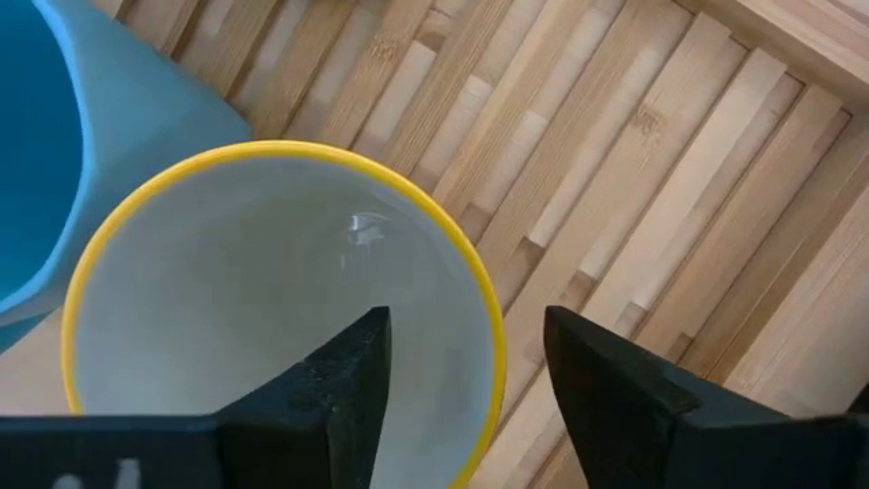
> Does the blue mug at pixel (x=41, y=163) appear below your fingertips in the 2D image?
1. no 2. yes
1
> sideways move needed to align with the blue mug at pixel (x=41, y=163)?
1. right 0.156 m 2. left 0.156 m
2
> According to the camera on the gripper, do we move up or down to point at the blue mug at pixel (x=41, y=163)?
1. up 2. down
1
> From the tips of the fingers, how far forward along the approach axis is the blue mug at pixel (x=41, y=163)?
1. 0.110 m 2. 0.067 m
2
